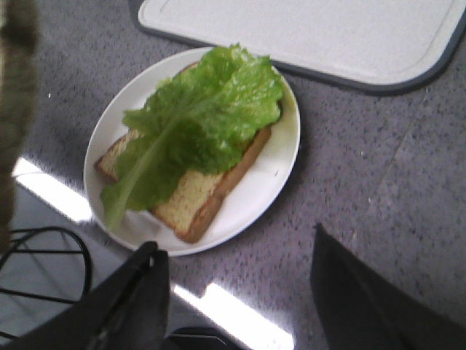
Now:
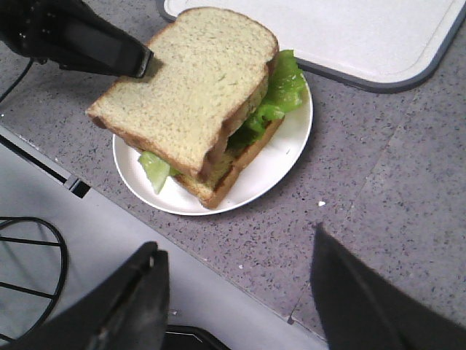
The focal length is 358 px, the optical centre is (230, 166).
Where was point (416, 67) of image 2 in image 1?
[424, 62]
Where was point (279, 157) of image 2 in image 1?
[267, 181]
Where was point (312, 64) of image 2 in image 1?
[299, 68]
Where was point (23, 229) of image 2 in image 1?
[48, 239]
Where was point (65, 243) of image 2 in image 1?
[88, 250]
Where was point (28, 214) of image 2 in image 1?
[52, 224]
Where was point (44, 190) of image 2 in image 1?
hidden
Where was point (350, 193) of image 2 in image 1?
[351, 219]
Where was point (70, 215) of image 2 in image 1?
hidden
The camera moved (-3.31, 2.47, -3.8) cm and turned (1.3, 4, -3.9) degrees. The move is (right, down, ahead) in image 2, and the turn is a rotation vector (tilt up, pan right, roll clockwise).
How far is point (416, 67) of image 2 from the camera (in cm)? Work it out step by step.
In image 1: (424, 62)
Lens distortion: small
With the camera's turn undone = (424, 62) rotated by (-1.3, -4, 3.9) degrees = (398, 86)
Disparity in y = 86 - 67 = 19 px
Pixels from centre = 86 - 166 = -80 px
Depth = (focal length * move down - pixels from centre * move ahead) / disparity = (358 * 2.47 - (-80) * (-3.8)) / 19 = (884.26 - 304) / 19 = 580.26 / 19 = 30.5 cm
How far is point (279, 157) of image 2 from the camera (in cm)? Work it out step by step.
In image 1: (267, 181)
Lens distortion: small
With the camera's turn undone = (267, 181) rotated by (-1.3, -4, 3.9) degrees = (241, 191)
Disparity in x = 241 - 279 = -38 px
Pixels from centre = 241 - 230 = 11 px
Depth = (focal length * move right - pixels from centre * move ahead) / disparity = (358 * (-3.31) - 11 * (-3.8)) / (-38) = (-1184.98 - (-41.8)) / (-38) = -1143.18 / (-38) = 30.1 cm
